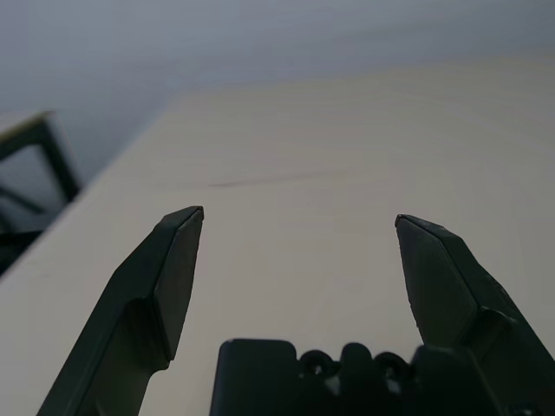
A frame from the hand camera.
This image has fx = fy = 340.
- Say how far point column 356, row 300 is from point column 113, row 217. In cm, please.
- Estimated: 32.4 cm.
- Work out which of point column 81, row 260 and point column 397, row 342 is closer to the camera.
- It looks like point column 397, row 342 is nearer.
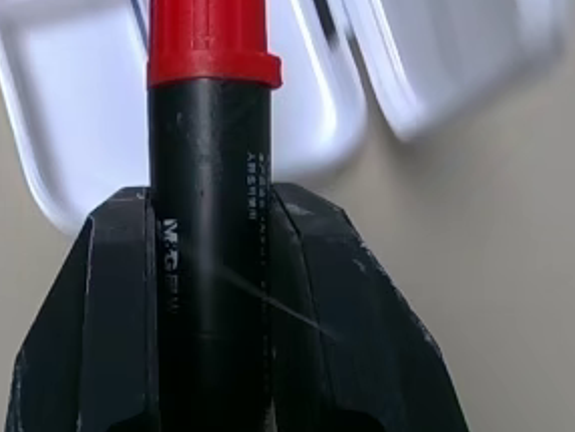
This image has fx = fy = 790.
- Say how far point column 491, row 195 is from point column 433, row 9. In cm, please.
- Estimated: 7.4 cm.
- Work out which of point column 185, row 145 and point column 433, row 9 is closer to the camera.
- It looks like point column 185, row 145 is nearer.
